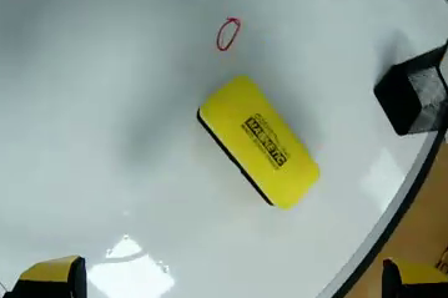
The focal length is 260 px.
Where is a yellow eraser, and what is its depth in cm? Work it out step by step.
Location: (237, 115)
Endpoints: (217, 89), (302, 195)
Size in the image = √((302 − 217)² + (195 − 89)²) = 136 px
True size ≈ 11.0 cm
Distance = focal length × true size ÷ size in the image = 260 × 11.0 ÷ 136 = 21.0 cm
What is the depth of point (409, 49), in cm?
30.6
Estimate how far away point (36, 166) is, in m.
0.180
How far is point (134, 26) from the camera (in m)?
0.210
